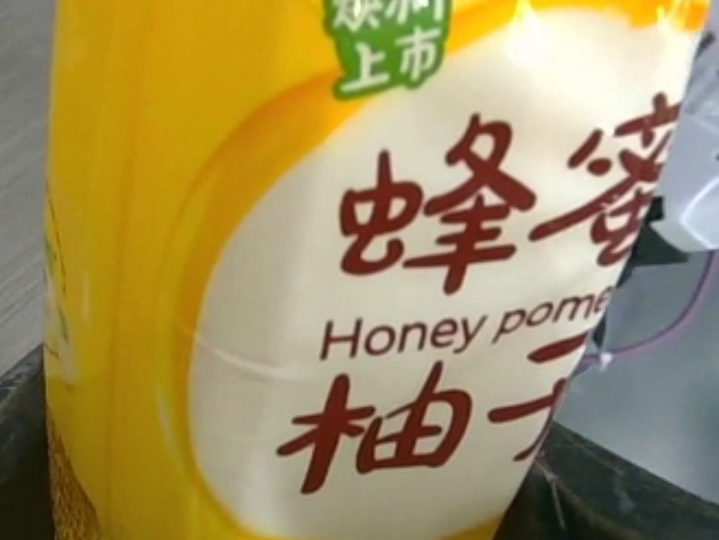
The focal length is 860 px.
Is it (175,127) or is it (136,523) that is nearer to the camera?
(175,127)

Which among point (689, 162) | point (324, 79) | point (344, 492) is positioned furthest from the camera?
point (689, 162)

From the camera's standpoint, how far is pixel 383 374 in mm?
71

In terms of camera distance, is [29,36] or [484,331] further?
[29,36]

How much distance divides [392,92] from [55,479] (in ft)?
0.213

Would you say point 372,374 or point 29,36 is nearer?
point 372,374

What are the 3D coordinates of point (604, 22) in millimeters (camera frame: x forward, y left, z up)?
(61, -17, 17)

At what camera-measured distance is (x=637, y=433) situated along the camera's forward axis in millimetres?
641

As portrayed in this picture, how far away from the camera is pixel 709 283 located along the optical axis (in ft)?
2.324

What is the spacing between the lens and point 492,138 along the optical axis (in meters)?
0.062

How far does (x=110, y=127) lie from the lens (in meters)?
0.065

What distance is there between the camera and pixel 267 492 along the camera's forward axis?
0.248 feet

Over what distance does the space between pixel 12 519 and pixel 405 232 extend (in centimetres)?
6.5

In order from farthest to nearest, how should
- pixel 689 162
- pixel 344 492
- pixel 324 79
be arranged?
pixel 689 162, pixel 344 492, pixel 324 79

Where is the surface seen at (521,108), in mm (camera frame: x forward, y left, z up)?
(62, -11, 11)

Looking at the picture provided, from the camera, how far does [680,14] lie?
0.211ft

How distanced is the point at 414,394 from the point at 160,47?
0.035 meters

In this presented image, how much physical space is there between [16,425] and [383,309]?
0.198 ft

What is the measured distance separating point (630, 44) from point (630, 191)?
13 millimetres

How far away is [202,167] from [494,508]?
50mm

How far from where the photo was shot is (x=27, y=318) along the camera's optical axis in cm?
44.0

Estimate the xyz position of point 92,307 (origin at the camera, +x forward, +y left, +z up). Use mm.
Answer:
(73, 23, -3)

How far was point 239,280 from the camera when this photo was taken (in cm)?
6.4
